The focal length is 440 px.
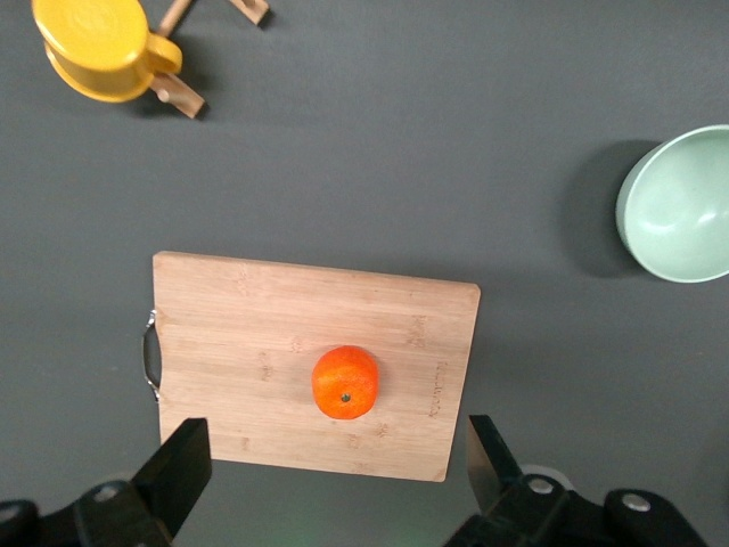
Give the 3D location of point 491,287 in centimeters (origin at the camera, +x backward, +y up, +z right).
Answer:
(-45.6, -1.0, 12.8)

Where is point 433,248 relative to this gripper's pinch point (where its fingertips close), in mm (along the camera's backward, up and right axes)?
(-281, 92, 76)

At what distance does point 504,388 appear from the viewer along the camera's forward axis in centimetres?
48.7

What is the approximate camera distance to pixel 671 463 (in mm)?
511

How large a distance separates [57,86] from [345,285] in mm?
327

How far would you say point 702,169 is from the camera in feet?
1.33

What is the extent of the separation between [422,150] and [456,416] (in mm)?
285

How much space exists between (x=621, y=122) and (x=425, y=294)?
24.4cm

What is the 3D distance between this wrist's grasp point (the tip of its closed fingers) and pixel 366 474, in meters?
0.39

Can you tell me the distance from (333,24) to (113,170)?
25.2 cm

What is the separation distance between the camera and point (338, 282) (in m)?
0.44

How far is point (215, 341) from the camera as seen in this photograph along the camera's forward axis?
46.6 cm

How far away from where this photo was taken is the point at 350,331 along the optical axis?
459mm

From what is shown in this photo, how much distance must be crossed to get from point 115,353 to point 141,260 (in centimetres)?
11.6

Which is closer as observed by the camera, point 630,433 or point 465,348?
point 465,348

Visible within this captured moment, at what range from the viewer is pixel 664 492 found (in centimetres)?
52.3

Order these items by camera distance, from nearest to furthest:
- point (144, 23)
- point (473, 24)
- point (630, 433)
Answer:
point (144, 23), point (473, 24), point (630, 433)

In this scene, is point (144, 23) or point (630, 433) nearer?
point (144, 23)

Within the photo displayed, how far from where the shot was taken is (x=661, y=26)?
0.39 meters

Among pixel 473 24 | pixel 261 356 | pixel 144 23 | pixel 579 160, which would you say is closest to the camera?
pixel 144 23

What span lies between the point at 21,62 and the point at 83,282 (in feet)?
0.69

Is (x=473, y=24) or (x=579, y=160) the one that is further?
(x=579, y=160)

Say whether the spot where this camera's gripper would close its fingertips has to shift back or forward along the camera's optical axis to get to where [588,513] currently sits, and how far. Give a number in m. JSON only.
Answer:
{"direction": "back", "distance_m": 0.062}

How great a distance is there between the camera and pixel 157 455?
0.12 m

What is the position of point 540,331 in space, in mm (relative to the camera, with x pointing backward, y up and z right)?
(-468, -56, 183)

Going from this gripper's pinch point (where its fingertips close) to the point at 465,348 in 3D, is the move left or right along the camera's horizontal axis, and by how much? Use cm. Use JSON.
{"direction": "right", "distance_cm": 11.2}

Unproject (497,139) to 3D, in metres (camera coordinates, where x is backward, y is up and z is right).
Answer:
(-0.415, 0.131, 0.122)
